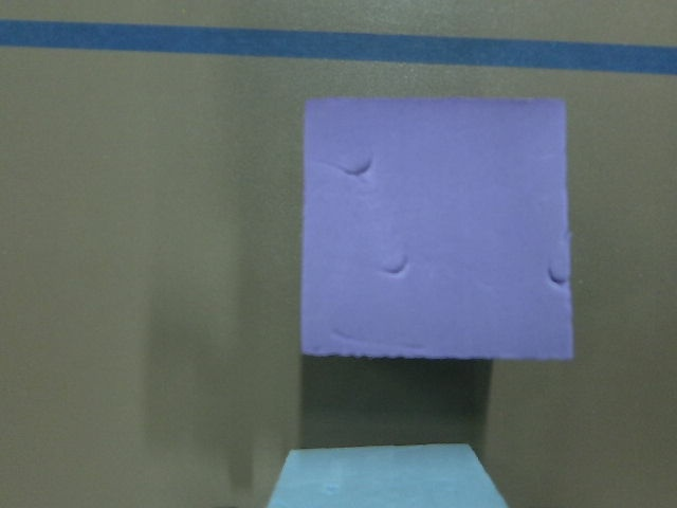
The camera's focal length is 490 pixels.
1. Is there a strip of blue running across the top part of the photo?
Yes, a blue strip runs across the top part of the photo.
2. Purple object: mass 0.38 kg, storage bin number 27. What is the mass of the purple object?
The purple object has a mass of 0.38 kg.
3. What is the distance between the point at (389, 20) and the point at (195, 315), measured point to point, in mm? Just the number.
128
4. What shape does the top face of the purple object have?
The top face of the purple object is roughly square.
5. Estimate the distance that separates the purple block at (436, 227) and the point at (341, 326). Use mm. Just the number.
31
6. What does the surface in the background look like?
It is a plain, flat, greyish-brown surface.
